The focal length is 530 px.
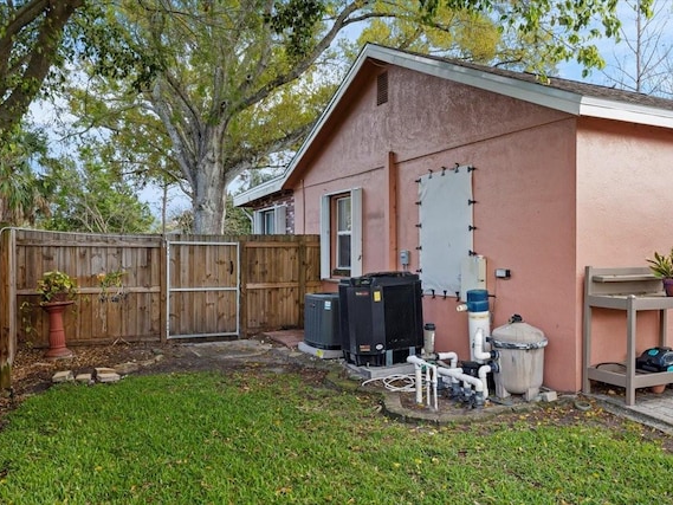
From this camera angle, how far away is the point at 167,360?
7.10 metres

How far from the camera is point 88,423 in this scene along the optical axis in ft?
14.3

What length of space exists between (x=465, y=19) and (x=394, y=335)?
11301mm

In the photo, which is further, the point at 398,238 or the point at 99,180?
the point at 99,180

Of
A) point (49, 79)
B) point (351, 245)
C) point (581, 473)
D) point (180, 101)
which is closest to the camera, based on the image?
point (581, 473)

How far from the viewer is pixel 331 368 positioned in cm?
638

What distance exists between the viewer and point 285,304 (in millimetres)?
9302

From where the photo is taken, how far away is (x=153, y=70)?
7.11 metres

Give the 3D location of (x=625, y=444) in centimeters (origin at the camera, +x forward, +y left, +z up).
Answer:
(373, -206, -137)

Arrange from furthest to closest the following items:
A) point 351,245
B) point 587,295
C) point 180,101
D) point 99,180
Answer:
point 99,180
point 180,101
point 351,245
point 587,295

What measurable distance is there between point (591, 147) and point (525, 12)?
1.39 meters

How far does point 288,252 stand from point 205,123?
20.8 ft

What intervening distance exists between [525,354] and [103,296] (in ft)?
20.2

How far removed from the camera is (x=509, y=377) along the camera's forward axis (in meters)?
4.88

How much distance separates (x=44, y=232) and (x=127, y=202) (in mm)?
18384

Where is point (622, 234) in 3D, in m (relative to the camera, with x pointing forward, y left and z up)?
(5.08, -2.78, 0.17)

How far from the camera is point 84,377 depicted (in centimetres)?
587

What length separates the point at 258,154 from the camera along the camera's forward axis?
1645 cm

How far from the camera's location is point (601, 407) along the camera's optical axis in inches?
181

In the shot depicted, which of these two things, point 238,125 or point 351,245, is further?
point 238,125

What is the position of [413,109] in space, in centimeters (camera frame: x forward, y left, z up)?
(725, -105, 196)

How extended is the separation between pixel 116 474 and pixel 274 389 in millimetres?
2243
